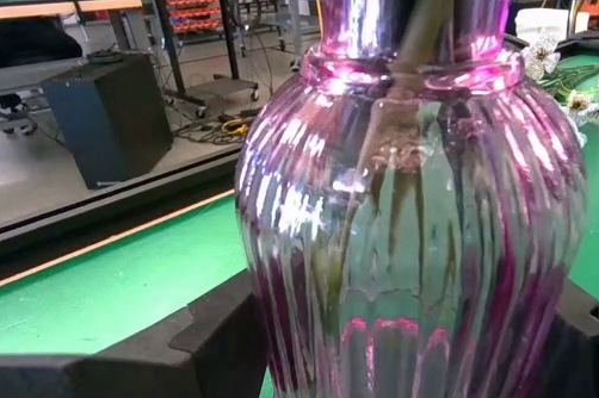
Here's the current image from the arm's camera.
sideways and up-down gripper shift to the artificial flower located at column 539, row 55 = right by 0.16 meters; up by 0.07 meters
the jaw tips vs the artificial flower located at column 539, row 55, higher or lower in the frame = lower
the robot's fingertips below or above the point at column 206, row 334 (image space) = above
